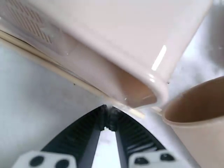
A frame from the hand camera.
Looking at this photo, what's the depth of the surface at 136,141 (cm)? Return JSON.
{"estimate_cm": 9.2}

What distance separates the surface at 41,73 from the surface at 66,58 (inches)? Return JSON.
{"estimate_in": 1.1}

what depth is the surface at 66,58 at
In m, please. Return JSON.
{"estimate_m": 0.159}

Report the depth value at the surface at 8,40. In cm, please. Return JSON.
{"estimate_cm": 14.3}

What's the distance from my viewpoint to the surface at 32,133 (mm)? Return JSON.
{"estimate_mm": 146}

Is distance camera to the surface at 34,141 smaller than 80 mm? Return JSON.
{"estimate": false}

